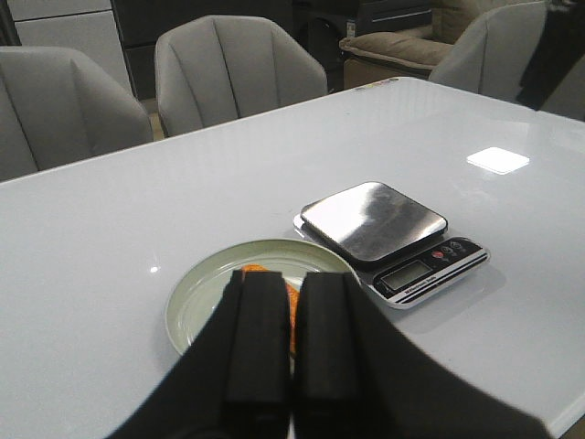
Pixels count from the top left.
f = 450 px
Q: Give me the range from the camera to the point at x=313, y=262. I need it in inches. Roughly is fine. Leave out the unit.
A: 20
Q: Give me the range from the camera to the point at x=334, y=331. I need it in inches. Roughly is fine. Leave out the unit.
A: 4
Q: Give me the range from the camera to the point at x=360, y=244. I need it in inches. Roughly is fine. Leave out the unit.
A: 20
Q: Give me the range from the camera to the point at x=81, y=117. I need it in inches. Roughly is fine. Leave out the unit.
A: 42
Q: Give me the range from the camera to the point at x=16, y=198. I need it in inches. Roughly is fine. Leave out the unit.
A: 29
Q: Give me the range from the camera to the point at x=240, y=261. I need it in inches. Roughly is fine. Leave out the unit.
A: 21
